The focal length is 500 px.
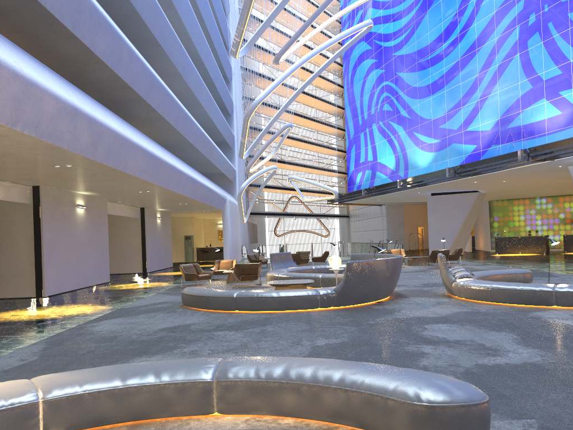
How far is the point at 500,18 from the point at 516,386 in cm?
2318

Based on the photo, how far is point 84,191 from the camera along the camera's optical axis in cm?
1753

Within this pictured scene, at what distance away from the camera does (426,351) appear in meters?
6.30

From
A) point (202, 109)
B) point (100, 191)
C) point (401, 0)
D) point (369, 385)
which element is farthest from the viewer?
point (401, 0)

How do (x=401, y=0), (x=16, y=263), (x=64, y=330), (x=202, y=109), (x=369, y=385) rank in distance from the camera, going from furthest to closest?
(x=401, y=0) → (x=202, y=109) → (x=16, y=263) → (x=64, y=330) → (x=369, y=385)

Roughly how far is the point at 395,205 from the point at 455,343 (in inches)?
1563

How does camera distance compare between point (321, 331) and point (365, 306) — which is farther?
point (365, 306)

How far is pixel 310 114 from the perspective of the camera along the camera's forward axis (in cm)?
5389

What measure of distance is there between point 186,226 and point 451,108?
21.2m

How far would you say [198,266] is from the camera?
17.5 metres

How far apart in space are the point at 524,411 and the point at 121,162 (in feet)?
37.0

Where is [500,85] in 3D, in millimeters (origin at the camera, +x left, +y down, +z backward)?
(-10077, -6087, -23759)

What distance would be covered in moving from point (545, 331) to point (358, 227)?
159 feet

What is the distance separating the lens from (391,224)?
45505 mm

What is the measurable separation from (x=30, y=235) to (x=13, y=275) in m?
1.34

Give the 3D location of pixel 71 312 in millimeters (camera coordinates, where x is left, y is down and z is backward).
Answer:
(4945, 2256, -11447)

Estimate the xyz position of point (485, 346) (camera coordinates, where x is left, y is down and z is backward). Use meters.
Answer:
(-2.60, 1.71, -6.48)

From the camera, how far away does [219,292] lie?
1067cm

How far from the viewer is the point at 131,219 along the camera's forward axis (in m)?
26.2

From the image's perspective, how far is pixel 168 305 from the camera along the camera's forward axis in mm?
12019

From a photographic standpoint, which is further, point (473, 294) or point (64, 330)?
point (473, 294)

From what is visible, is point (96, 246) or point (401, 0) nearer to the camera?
point (96, 246)

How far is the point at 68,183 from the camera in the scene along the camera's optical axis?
50.4ft
